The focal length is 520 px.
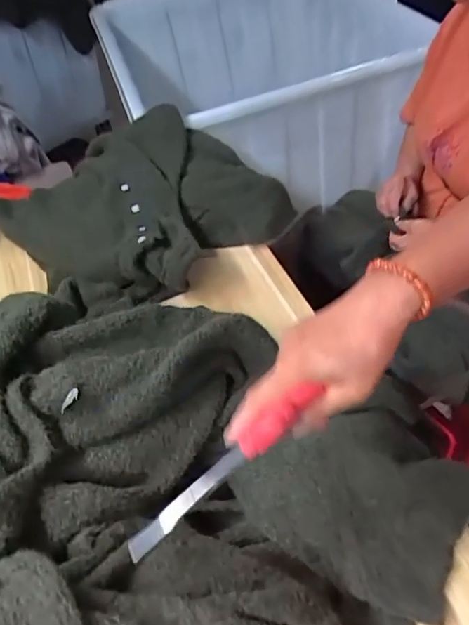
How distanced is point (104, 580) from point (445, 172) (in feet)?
2.545

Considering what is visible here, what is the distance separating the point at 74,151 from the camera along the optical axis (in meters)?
2.140

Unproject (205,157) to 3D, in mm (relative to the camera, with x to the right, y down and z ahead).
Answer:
(-55, -296, 1009)

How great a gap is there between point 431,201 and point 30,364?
28.83 inches

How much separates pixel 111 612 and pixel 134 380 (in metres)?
0.223

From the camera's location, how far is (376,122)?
4.038 ft

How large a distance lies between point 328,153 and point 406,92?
22.2cm

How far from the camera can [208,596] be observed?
39.3cm

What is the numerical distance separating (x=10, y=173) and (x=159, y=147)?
63.9 cm

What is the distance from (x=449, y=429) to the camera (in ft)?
3.877

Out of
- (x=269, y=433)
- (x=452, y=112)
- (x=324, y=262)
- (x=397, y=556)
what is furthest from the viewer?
(x=324, y=262)

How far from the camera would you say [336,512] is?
50.8 cm

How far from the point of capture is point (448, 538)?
518 millimetres

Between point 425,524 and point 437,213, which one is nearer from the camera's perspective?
point 425,524

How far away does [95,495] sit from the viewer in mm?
460

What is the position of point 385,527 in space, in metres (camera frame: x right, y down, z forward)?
(0.155, 0.220, 0.513)

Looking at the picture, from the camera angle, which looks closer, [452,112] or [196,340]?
[196,340]

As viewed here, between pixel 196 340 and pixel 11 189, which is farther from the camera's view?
pixel 11 189

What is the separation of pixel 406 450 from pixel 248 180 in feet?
1.970

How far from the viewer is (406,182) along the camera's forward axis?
902mm

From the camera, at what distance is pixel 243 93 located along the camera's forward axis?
2.342m

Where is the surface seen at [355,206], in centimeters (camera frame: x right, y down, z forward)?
(26.3, -22.8, 112.1)

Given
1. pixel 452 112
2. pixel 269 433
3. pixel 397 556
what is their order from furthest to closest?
pixel 452 112 → pixel 397 556 → pixel 269 433
